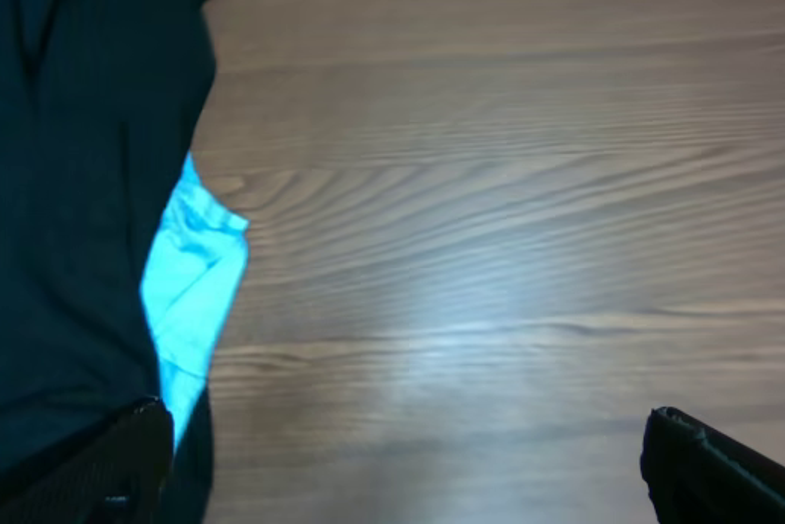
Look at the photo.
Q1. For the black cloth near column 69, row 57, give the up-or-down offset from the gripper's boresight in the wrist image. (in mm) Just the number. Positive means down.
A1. -42

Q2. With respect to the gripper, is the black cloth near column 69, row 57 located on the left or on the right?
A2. left

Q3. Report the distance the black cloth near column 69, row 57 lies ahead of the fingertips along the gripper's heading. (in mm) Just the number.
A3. 315

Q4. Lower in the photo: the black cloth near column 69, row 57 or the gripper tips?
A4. the gripper tips

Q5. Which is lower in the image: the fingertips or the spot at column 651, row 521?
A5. the spot at column 651, row 521

